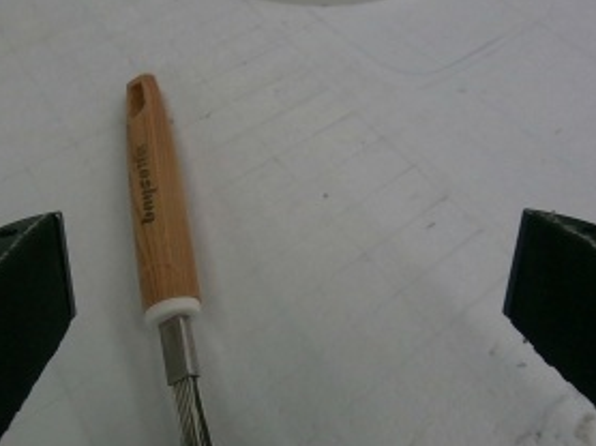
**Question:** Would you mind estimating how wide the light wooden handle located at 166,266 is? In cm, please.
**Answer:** 1.9 centimetres

